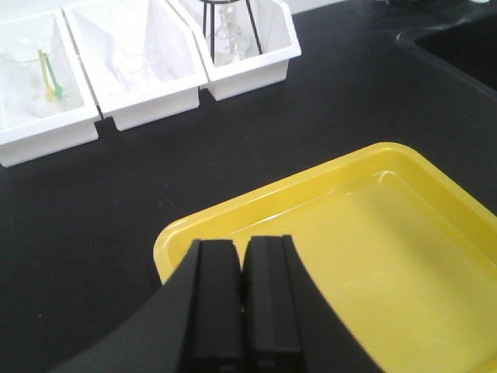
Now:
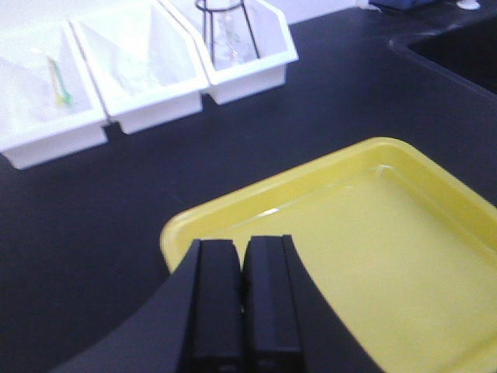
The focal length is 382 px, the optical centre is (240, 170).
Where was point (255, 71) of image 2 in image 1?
[256, 67]
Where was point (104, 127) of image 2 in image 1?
[96, 123]
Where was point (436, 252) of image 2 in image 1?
[441, 268]
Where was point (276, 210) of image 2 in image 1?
[276, 216]
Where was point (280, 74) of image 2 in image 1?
[283, 69]
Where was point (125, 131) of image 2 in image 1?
[118, 127]
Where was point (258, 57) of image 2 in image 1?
[260, 50]
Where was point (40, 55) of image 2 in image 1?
[30, 46]
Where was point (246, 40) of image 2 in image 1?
[248, 32]
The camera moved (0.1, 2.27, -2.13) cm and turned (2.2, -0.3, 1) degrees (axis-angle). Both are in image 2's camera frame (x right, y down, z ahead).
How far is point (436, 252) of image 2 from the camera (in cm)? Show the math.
Match in image 1: (441, 268)
Lens distortion: small
Corrected for the turn = (441, 268) rotated by (-2.2, 0.3, -1) degrees = (448, 280)
Disparity in y = 280 - 252 = 28 px
Pixels from centre = 280 - 170 = 110 px
Depth = (focal length * move down - pixels from centre * move ahead) / disparity = (382 * 2.27 - 110 * (-2.13)) / 28 = (867.14 - (-234.3)) / 28 = 1101.44 / 28 = 39.3 cm
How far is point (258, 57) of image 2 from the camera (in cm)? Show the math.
Match in image 1: (260, 50)
Lens distortion: small
Corrected for the turn = (260, 50) rotated by (-2.2, 0.3, -1) degrees = (260, 66)
Disparity in y = 66 - 57 = 9 px, too small to triangulate
Depth by eye ~ 70.0 cm
